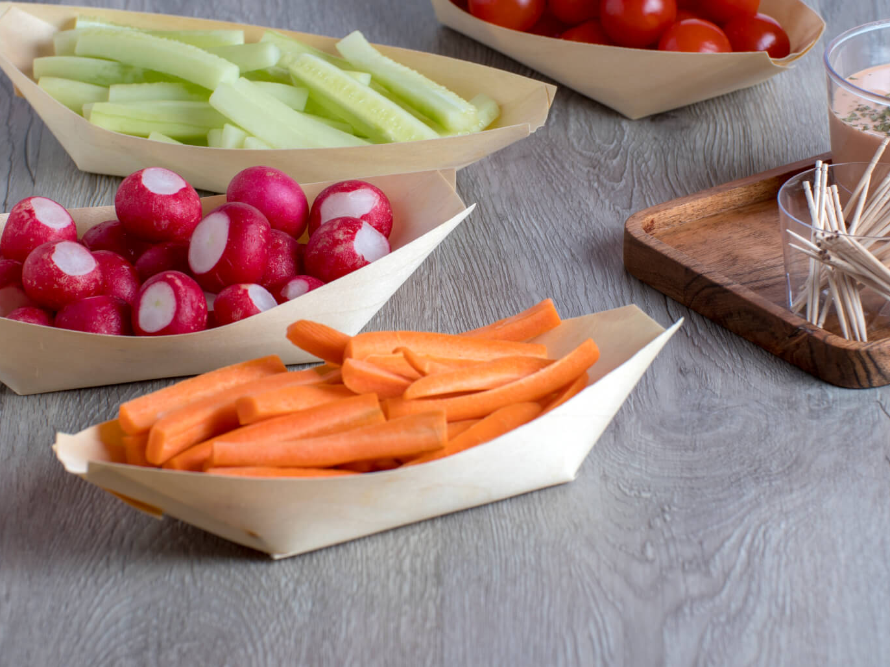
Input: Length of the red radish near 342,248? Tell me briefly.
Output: Roughly 2.8 cm at its longest.
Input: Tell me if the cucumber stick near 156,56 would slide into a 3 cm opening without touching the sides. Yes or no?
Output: Yes
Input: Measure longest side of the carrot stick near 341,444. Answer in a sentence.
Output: It's 6.5 cm long.
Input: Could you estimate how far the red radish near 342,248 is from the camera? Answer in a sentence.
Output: It's 59.9 cm away.
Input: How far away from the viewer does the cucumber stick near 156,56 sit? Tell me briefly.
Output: About 72.7 cm.
